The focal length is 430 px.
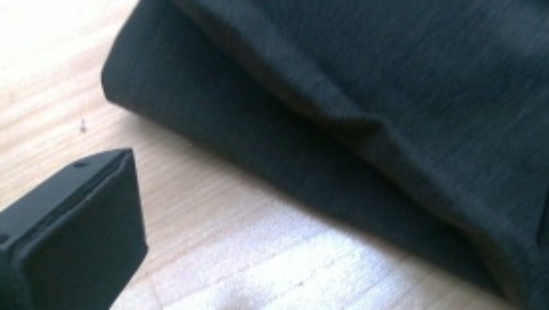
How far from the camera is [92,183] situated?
8.4 cm

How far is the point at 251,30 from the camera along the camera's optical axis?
0.119 metres

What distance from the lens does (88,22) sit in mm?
206

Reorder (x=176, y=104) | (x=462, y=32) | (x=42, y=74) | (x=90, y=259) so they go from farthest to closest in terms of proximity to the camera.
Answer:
(x=42, y=74)
(x=176, y=104)
(x=462, y=32)
(x=90, y=259)

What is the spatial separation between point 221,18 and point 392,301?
9.3 cm

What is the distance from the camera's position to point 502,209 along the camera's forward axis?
98mm

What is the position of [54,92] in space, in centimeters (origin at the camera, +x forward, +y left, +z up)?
(18.7, 8.9, 2.5)

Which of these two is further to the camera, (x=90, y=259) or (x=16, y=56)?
(x=16, y=56)

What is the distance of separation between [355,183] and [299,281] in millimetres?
35

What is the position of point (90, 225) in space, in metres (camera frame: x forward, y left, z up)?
(0.079, 0.032, -0.013)

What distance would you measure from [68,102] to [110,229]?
0.116 m

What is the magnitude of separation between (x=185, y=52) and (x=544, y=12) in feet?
0.350

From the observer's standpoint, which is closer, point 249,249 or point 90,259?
point 90,259

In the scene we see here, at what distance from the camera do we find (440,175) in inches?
4.26

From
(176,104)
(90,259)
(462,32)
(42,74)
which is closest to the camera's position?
(90,259)

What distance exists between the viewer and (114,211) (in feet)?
0.285

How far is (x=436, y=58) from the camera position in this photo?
11.3cm

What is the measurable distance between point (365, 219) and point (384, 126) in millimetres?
33

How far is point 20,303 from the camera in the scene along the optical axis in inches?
2.54

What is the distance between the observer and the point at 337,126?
0.121m

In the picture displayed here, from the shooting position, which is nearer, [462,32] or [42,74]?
[462,32]

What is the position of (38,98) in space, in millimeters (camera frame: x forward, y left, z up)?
(187, 96, 23)

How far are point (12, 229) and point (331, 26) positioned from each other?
8.7cm
